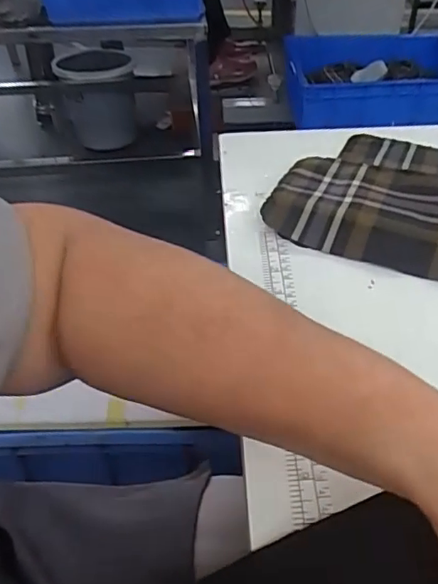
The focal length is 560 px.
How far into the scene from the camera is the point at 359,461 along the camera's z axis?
21.8cm

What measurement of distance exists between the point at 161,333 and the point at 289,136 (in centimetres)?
36.8

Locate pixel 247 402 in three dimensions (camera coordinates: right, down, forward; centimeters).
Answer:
(1.3, 5.0, 25.2)

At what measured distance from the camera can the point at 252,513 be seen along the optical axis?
304 mm

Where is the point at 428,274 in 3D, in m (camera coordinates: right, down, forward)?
(0.165, -0.013, 0.429)

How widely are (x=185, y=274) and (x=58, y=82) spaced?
5.800 feet

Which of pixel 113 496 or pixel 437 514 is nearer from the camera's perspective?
pixel 437 514

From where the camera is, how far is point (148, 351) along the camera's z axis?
0.922 feet

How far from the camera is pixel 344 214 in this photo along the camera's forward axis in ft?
1.545

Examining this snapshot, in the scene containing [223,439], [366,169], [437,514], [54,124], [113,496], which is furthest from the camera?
[54,124]

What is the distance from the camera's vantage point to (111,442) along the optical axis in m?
0.742

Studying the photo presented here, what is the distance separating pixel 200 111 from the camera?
6.279ft

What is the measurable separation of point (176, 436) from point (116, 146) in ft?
4.964

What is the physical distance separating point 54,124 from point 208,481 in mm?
1940

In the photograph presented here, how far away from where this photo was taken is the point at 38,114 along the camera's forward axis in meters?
2.113

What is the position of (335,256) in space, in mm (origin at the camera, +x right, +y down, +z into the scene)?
(95, -29, 451)

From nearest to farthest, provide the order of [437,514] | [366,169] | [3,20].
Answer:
[437,514], [366,169], [3,20]

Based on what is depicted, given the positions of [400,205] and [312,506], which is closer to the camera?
[312,506]

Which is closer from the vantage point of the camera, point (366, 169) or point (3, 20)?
point (366, 169)

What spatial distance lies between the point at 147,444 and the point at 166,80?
1.513m

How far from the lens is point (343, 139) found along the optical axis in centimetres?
58.4

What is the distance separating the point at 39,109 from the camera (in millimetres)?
2100

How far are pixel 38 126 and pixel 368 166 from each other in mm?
1920
